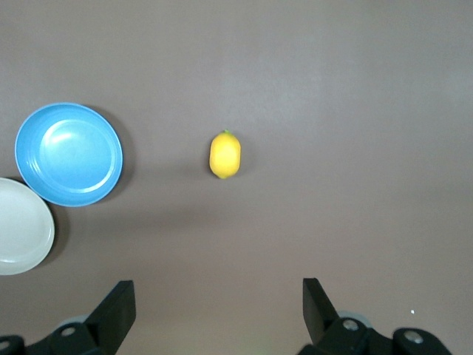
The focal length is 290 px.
Along where the gripper points, the separation between its tips and the lemon is thirty-seven centimetres.
